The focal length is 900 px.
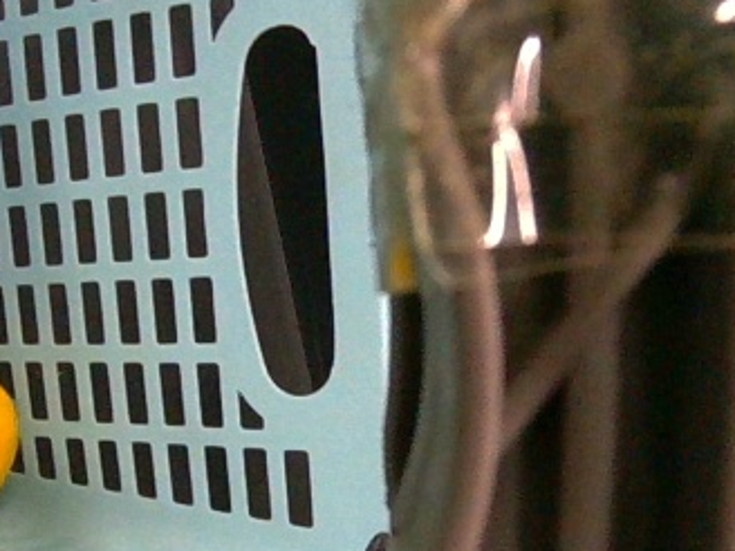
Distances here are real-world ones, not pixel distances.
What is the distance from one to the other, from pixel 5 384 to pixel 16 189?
69mm

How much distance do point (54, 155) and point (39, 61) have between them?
0.029 metres

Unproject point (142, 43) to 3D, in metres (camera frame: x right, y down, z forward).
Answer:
(-0.067, -0.070, 0.276)

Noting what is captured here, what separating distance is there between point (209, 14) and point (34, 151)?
7.8 centimetres

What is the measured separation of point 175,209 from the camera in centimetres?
27.8

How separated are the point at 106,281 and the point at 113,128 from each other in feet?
0.158

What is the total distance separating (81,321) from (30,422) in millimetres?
47

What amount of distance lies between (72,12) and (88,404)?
12.6 cm

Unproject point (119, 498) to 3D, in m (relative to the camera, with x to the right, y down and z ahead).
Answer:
(-0.084, 0.075, 0.298)

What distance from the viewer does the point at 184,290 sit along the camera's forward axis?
11.01 inches

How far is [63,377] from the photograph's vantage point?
11.92 inches

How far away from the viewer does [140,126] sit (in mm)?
280

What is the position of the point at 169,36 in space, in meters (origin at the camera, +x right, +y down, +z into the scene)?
(-0.058, -0.071, 0.272)

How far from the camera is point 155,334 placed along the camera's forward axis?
286 millimetres

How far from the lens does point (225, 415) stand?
0.278 m

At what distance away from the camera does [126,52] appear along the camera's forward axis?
278 mm

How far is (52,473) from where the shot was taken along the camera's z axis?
12.20 inches

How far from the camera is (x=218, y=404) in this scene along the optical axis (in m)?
0.278
